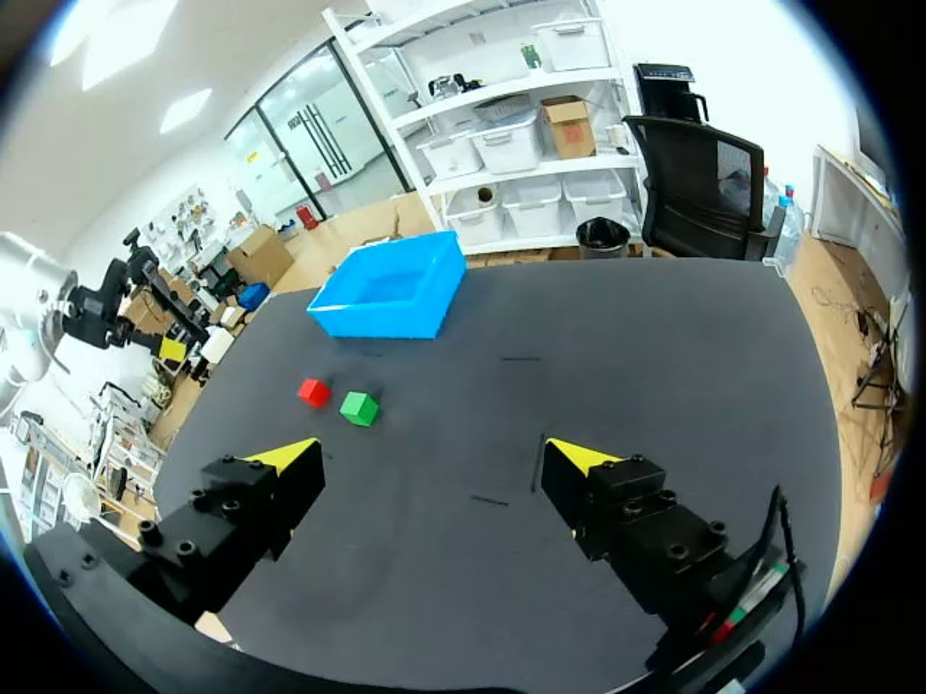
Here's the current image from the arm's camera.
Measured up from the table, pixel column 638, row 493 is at 19 cm.
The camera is 27 cm above the table.
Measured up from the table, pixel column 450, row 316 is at 0 cm.
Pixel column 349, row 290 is 3 cm above the table.
